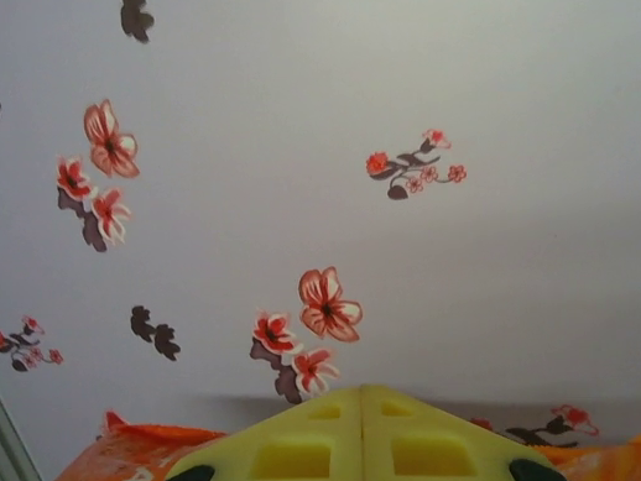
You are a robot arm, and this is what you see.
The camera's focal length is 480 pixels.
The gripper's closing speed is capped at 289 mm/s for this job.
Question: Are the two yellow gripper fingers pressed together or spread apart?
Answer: The two yellow fingers are pressed together.

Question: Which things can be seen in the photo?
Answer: A patterned pale surface, yellow gripper fingers and shiny orange material.

Question: What's the z-distance of the point at (108, 472) from the camera?
Answer: 29.0 cm

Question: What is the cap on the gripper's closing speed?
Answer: 289 mm/s

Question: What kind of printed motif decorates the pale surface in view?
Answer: Floral

